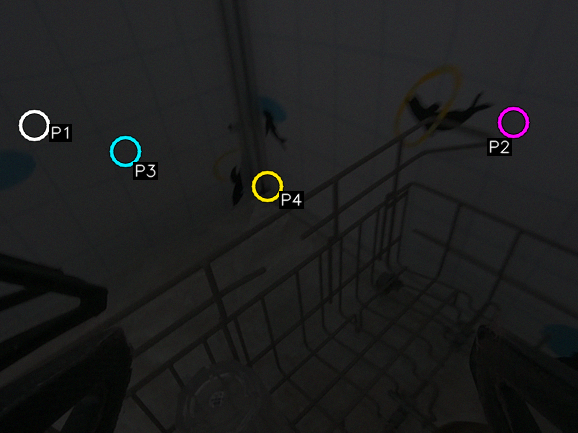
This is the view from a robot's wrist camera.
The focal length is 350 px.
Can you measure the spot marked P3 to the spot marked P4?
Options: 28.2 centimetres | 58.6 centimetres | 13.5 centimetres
28.2 centimetres
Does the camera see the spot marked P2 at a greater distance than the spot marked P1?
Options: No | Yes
No
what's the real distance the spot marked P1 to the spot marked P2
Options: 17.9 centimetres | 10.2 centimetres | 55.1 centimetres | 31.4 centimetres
55.1 centimetres
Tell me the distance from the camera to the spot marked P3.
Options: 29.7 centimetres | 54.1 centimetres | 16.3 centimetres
54.1 centimetres
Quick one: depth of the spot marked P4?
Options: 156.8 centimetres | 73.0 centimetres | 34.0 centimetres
73.0 centimetres
